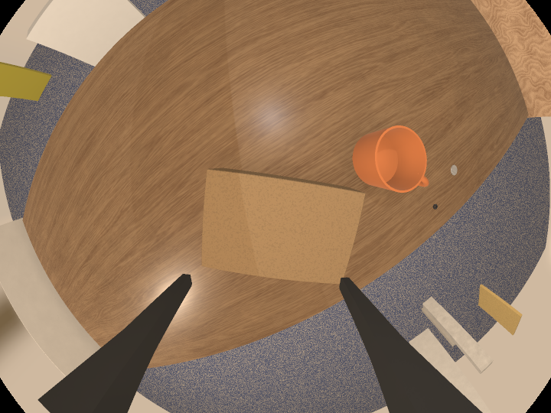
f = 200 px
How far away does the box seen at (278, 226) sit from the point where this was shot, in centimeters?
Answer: approximately 24.9 cm
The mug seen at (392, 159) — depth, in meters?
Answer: approximately 0.300 m
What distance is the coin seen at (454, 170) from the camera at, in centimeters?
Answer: approximately 30.2 cm
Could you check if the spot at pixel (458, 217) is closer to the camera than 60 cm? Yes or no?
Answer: no
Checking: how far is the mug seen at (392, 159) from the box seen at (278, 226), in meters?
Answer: approximately 0.229 m
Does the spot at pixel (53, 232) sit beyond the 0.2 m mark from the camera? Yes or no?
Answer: yes
